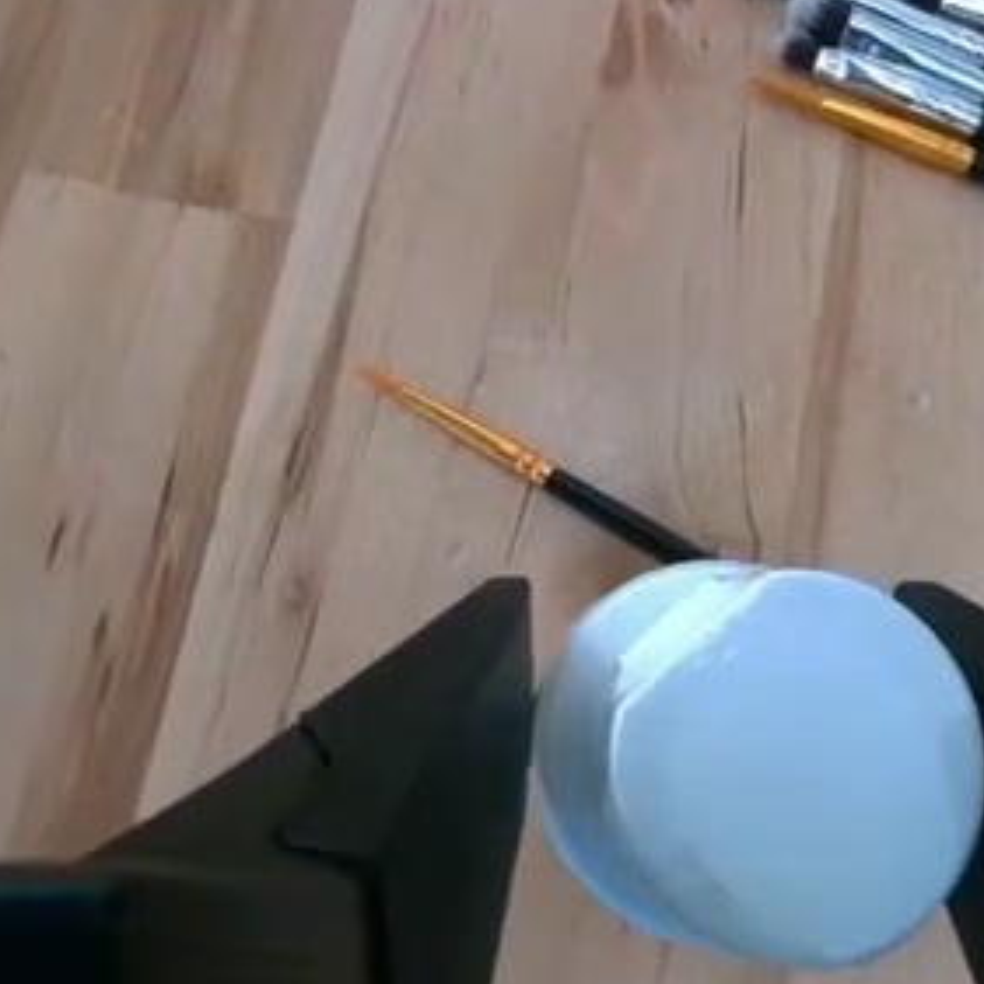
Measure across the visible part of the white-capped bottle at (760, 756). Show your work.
True size ≈ 2.7 cm
Endpoints: (736, 956), (784, 570)
Size in pixels = √((784 - 736)² + (956 - 570)²) = 389 px
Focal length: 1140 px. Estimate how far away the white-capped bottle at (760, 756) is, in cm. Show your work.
Depth = focal length · true size / size in pixels = 1140 · 2.7 / 389 = 7.9 cm
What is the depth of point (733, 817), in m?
0.078
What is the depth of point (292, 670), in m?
0.169
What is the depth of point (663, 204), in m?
0.193
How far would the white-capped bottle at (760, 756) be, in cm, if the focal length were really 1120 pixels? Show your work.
Depth = focal length · true size / size in pixels = 1120 · 2.7 / 389 = 7.8 cm
